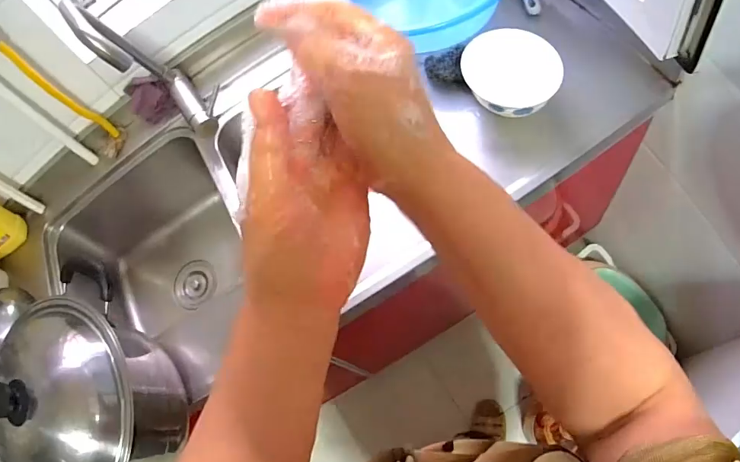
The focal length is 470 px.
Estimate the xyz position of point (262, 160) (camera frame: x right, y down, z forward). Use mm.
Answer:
(-51, -34, 218)

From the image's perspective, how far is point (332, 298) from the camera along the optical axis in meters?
0.246

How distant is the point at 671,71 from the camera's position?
0.614m

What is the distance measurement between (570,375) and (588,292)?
4.8cm

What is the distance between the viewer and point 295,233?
226 mm

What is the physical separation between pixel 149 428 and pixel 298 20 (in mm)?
465

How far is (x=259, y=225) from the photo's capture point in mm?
221

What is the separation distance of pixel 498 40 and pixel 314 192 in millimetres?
477

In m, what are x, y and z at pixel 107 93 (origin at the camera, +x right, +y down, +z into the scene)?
(-0.510, -0.277, 0.791)

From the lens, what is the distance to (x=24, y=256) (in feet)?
2.596

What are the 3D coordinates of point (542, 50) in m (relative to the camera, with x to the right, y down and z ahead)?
(0.245, -0.253, 0.593)

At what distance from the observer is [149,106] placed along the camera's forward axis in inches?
31.11

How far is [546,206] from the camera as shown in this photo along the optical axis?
123.4 centimetres

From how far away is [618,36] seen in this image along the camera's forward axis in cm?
68.3

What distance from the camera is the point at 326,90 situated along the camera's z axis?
23.5 cm
